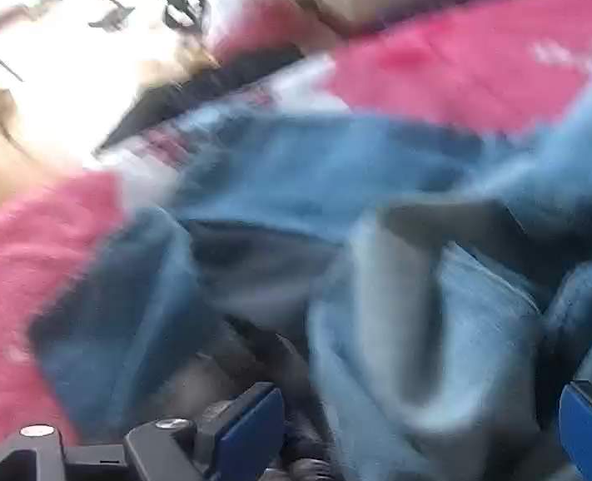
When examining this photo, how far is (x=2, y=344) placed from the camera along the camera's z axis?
1.327 feet

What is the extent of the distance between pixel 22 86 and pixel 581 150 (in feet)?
7.32

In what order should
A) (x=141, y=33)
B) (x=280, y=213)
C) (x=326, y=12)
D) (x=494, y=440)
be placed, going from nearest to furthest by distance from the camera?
(x=494, y=440)
(x=280, y=213)
(x=326, y=12)
(x=141, y=33)

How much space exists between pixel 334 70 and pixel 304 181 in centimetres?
15.1

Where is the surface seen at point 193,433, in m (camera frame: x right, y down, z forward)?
(-0.017, 0.030, 0.093)

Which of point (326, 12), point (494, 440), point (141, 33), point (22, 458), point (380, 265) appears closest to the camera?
point (22, 458)

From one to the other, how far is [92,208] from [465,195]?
0.32m

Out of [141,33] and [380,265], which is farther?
[141,33]

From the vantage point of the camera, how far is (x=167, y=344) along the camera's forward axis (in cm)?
30.2

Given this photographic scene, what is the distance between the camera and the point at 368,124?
0.43 metres

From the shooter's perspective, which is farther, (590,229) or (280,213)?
(280,213)

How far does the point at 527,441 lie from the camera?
0.620ft

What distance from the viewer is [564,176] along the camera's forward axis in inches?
8.87

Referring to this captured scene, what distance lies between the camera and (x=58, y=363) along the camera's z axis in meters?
0.37

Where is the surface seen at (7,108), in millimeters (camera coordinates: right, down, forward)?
(-1017, -443, 1952)

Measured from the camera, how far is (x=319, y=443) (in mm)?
241

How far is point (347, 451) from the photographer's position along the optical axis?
21.8cm

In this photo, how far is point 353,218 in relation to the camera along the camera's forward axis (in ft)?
1.25

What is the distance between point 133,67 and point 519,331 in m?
1.89

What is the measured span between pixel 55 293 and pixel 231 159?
0.16 meters

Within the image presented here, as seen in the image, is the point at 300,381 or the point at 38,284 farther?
the point at 38,284

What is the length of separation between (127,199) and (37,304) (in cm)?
10.8

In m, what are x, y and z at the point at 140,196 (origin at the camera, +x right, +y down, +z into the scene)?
(-0.121, -0.033, 0.470)
